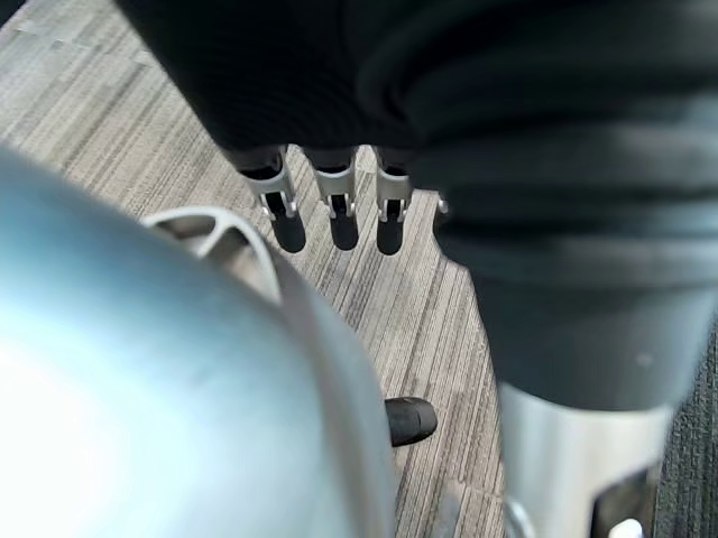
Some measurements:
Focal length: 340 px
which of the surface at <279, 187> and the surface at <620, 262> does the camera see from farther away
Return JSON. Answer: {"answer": "surface at <279, 187>"}
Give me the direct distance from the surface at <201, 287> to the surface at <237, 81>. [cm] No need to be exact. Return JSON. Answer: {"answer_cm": 7}
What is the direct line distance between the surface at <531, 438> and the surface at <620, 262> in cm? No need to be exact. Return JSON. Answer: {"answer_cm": 4}
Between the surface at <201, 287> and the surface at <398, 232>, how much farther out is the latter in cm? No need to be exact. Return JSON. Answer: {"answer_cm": 8}
